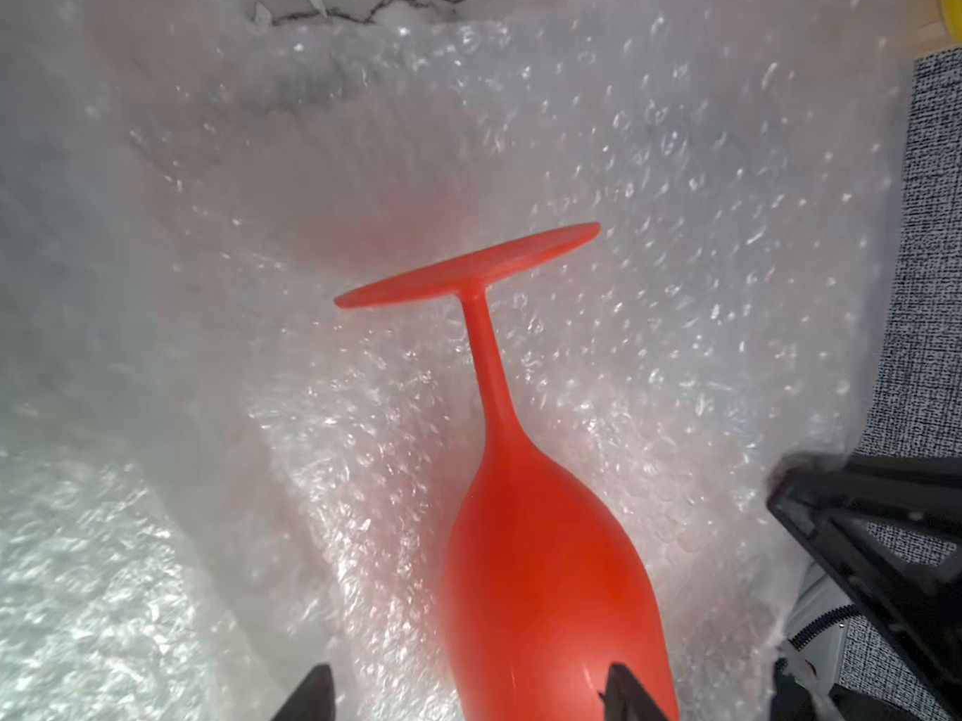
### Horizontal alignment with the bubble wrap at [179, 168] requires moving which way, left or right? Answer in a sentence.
Aligning the TCP with the bubble wrap at [179, 168] requires a shift to the left.

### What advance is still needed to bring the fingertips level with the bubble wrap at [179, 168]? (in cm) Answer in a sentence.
Moving straight along its axis, the tool tip reaches the level of the bubble wrap at [179, 168] after 9 cm.

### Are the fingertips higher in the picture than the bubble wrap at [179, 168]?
No.

